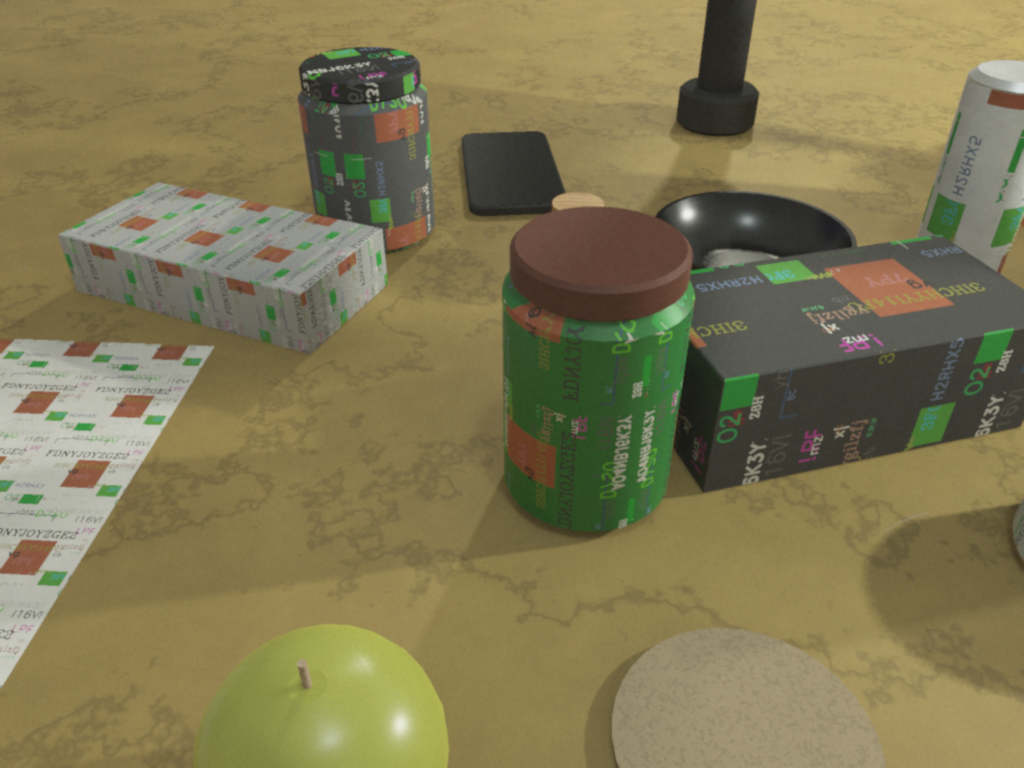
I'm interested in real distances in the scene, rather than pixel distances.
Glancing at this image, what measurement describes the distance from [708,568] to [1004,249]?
0.309 metres

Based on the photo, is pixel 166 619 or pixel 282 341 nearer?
pixel 166 619

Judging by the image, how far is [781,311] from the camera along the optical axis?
396 millimetres

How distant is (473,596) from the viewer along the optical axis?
0.344 metres

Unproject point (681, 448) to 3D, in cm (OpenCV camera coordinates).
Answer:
(8.2, 3.1, 40.7)

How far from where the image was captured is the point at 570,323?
308 mm

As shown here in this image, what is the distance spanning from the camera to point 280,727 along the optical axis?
22.4 centimetres

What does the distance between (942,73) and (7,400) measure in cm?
93.7

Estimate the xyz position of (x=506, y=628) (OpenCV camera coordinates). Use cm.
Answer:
(-0.2, 9.6, 33.1)

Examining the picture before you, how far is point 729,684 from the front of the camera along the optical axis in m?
0.306

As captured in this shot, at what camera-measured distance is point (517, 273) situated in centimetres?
31.6

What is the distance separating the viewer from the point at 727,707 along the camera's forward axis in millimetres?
299

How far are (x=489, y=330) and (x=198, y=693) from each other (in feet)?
0.866

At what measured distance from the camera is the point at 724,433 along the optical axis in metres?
0.371

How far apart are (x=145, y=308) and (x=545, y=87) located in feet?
1.685

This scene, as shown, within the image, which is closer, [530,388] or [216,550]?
[530,388]

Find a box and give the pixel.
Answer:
[846,359]

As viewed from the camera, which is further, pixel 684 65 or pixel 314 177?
pixel 684 65
